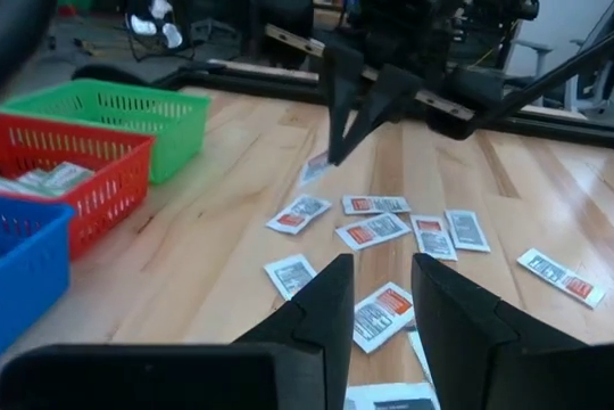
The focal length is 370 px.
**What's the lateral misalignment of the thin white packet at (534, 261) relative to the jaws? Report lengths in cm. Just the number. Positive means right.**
+14.4

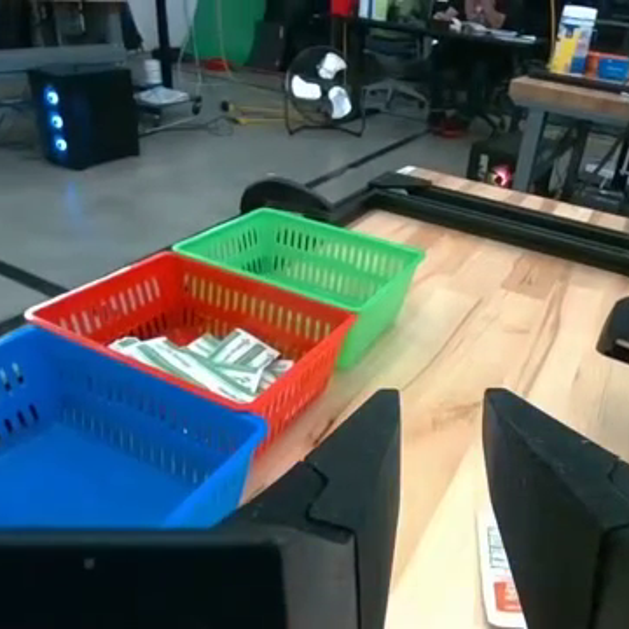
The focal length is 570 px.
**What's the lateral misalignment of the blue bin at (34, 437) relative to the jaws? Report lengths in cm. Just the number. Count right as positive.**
-20.4

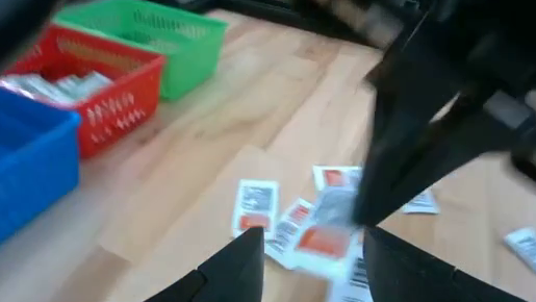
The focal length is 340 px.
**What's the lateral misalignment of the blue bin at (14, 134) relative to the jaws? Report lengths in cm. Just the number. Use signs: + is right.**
-22.0

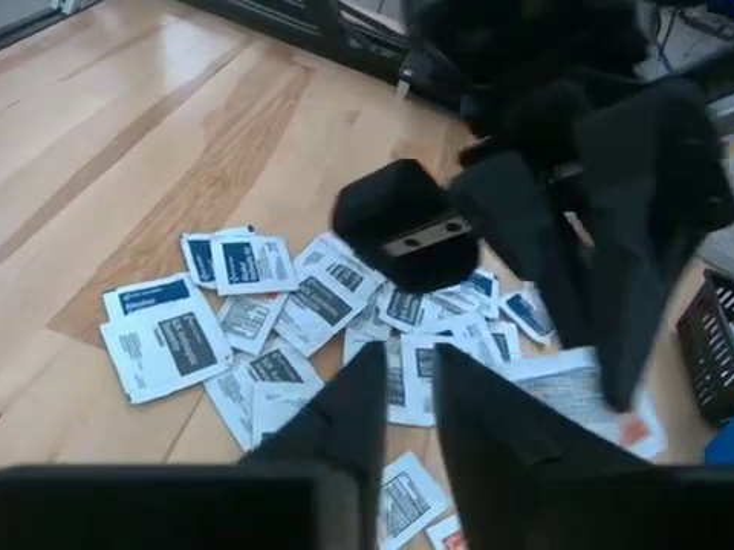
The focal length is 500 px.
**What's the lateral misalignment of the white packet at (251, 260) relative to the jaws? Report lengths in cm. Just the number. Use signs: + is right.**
-8.3

